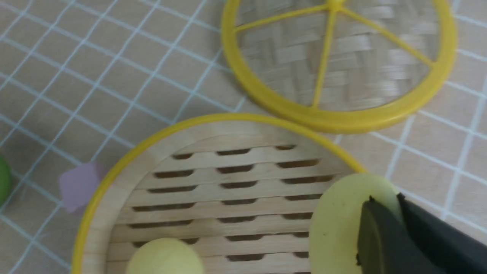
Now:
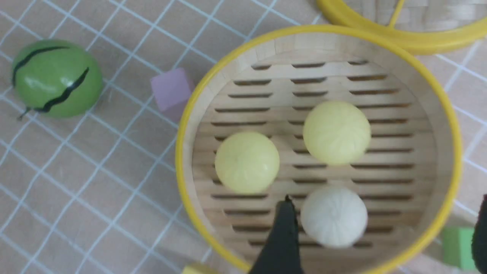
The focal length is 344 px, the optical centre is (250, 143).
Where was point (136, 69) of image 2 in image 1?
[53, 163]
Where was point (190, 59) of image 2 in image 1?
[110, 149]
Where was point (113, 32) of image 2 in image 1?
[31, 124]
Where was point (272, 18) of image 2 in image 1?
[197, 102]
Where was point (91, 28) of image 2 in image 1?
[9, 120]
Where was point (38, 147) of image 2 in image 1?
out of view
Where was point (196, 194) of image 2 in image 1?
out of view
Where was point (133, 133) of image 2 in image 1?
[45, 237]
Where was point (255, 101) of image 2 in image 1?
[176, 195]
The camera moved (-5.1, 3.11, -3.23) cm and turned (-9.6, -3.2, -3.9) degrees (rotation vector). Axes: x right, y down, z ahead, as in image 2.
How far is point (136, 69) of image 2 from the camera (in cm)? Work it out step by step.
Match in image 1: (53, 163)
Lens distortion: small
With the camera's turn undone = (53, 163) rotated by (9.6, 3.2, 3.9) degrees = (77, 93)
Shift in x = 77 − 136 = -59 px
Pixels from centre = 77 − 250 = -173 px
Depth = (focal length × move right − pixels from centre × move ahead) ÷ shift = (344 × (-5.1) − (-173) × (-3.23)) ÷ (-59) = (-1754.4 − 558.79) ÷ (-59) = -2313.19 ÷ (-59) = 39.2 cm
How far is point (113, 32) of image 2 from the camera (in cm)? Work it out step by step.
Match in image 1: (31, 124)
Lens distortion: small
With the camera's turn undone = (31, 124) rotated by (9.6, 3.2, 3.9) degrees = (55, 52)
Shift in x = 55 − 113 = -58 px
Pixels from centre = 55 − 250 = -195 px
Depth = (focal length × move right − pixels from centre × move ahead) ÷ shift = (344 × (-5.1) − (-195) × (-3.23)) ÷ (-58) = (-1754.4 − 629.85) ÷ (-58) = -2384.25 ÷ (-58) = 41.1 cm
